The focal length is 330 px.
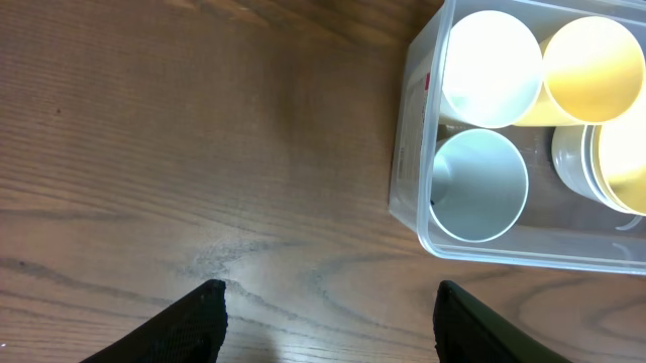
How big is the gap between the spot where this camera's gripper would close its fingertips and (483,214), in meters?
0.194

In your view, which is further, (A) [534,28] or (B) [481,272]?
(B) [481,272]

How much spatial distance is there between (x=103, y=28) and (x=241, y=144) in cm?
14.3

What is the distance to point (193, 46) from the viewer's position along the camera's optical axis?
0.273 meters

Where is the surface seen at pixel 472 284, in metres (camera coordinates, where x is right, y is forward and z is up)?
(0.146, 0.323, -0.102)

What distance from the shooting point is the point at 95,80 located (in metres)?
0.264

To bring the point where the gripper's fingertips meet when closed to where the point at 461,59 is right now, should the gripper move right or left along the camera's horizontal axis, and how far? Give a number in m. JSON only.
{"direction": "right", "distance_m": 0.096}

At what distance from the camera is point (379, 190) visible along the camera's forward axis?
0.303 m

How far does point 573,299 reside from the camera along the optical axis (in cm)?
34.1

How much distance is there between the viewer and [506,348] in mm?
59

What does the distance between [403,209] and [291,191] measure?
9.9 cm

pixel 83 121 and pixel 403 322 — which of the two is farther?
pixel 403 322

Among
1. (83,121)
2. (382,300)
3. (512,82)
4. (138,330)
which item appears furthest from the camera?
(382,300)

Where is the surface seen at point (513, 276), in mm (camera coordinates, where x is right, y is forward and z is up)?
(190, 329, -96)

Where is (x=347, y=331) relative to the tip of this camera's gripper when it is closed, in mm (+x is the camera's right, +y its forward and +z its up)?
(22, 212, -107)

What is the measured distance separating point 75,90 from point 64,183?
76 mm

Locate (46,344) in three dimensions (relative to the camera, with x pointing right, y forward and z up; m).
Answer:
(-0.232, 0.270, -0.135)

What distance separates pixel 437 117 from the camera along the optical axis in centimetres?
20.7

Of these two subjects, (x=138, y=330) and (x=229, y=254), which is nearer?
(x=138, y=330)

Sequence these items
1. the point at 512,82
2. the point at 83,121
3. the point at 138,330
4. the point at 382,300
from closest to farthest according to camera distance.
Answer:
the point at 138,330
the point at 512,82
the point at 83,121
the point at 382,300

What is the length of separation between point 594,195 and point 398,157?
17.1 cm

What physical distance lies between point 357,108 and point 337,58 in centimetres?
4.7

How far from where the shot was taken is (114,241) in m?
0.273

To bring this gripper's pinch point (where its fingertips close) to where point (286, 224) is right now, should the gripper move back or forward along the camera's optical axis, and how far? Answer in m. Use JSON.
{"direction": "forward", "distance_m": 0.198}

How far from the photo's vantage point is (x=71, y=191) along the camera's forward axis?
0.266m

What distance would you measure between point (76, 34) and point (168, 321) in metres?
0.294

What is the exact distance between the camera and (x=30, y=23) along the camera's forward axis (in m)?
0.255
